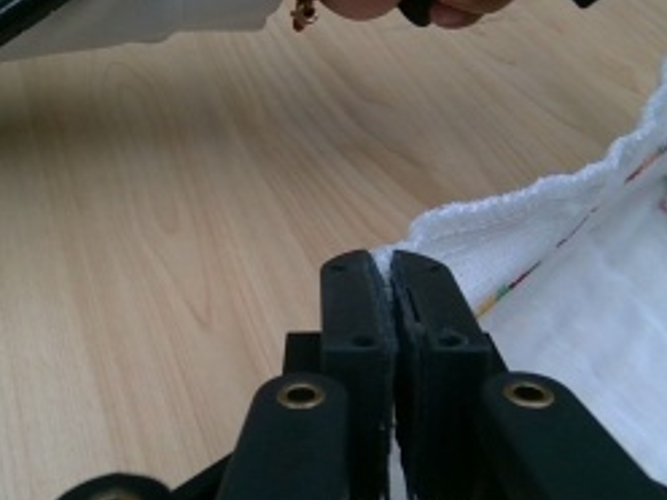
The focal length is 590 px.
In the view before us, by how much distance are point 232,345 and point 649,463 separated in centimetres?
15.5

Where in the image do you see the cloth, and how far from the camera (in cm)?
(625, 299), 24.9 cm

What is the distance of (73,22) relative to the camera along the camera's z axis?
218mm

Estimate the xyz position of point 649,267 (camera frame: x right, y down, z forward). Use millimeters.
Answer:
(142, 8, 262)

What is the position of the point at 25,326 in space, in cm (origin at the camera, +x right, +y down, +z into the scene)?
(-11.2, 2.8, 21.0)

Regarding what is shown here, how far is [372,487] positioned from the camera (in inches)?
3.03

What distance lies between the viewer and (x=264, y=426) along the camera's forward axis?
63 millimetres

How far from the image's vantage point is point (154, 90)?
11.92 inches

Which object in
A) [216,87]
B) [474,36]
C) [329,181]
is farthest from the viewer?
[474,36]

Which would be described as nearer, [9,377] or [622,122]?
[9,377]

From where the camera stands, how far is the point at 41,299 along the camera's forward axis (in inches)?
8.58

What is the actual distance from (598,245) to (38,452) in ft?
0.77

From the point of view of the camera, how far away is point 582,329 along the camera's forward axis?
0.24m

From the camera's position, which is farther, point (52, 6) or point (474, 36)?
point (474, 36)

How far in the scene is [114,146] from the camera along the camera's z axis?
273 mm

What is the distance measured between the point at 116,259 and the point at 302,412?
0.19 m

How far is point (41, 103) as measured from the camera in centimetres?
28.6

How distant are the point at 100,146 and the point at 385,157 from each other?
0.445ft
